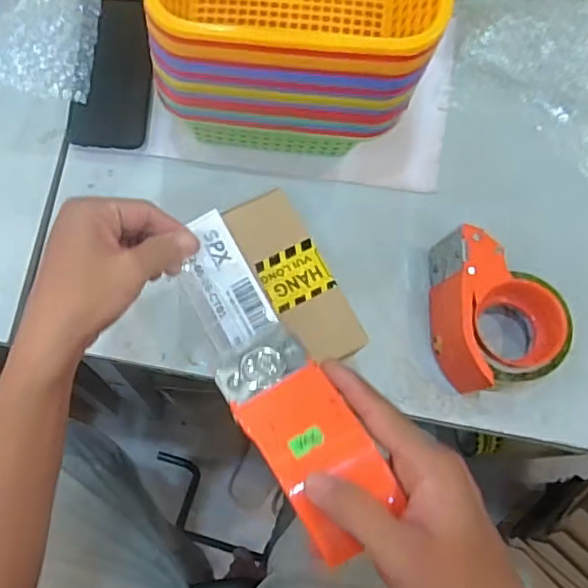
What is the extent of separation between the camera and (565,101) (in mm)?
679

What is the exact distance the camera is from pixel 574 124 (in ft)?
2.233

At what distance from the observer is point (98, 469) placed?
2.133 feet

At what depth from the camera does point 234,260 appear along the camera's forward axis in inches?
18.71

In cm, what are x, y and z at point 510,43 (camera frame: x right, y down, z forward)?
(20.4, -23.5, 67.4)

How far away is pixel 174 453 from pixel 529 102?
0.889 m

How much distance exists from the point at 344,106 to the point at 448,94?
0.576 feet

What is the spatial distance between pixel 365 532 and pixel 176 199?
416 mm

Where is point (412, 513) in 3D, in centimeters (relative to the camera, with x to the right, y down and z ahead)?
(6.0, 11.7, 29.6)

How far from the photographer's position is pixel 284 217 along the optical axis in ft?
1.672

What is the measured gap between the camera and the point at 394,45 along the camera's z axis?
0.487 meters

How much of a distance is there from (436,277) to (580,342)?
0.522 ft

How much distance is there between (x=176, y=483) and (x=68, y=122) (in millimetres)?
760

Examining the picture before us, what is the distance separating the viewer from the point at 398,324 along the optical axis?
59.5cm

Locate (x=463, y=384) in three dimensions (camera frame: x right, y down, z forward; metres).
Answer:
(0.152, 0.091, 0.559)

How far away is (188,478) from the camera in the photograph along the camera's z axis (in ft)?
3.769

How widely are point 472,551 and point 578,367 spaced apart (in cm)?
36.8

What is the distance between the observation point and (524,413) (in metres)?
0.586
